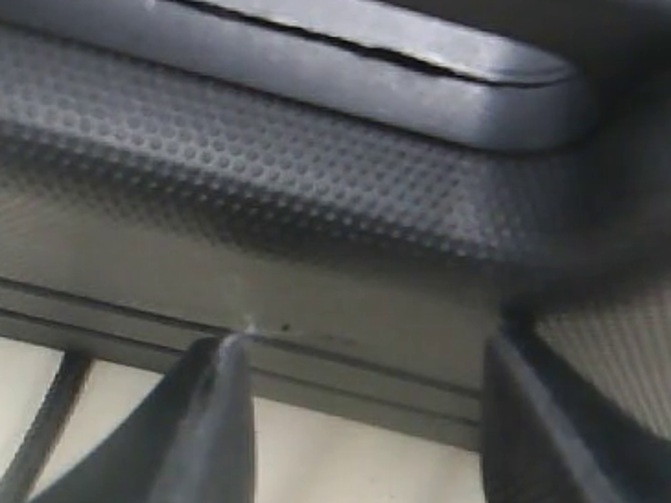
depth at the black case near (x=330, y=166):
4.1 in
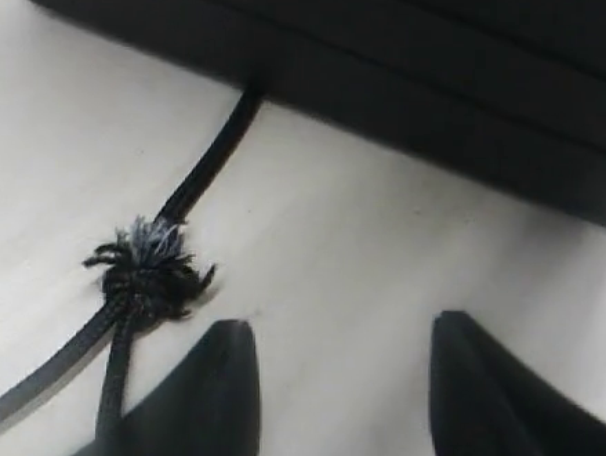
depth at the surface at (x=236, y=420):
3.9 in
